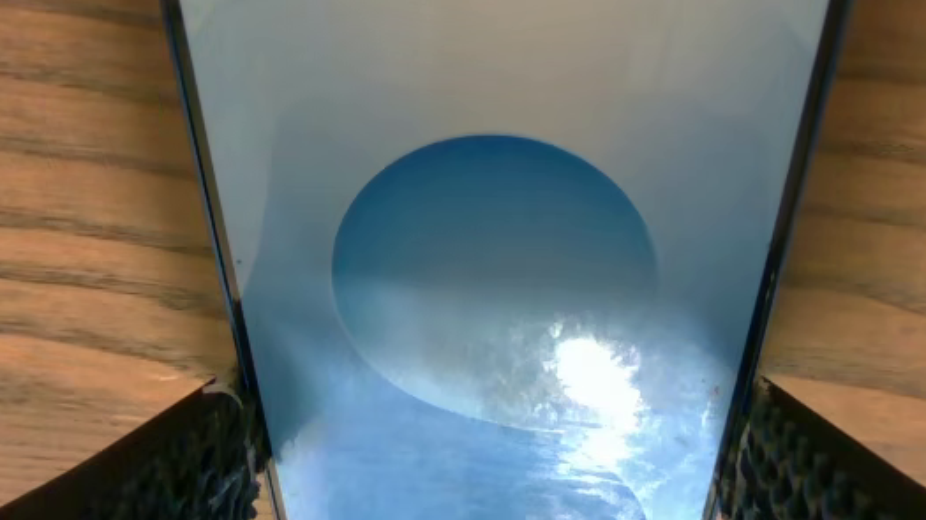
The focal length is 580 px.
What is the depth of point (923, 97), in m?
0.08
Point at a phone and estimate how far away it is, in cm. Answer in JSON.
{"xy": [507, 71], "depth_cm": 6.4}
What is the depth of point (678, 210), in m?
0.07
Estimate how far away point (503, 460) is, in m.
0.09
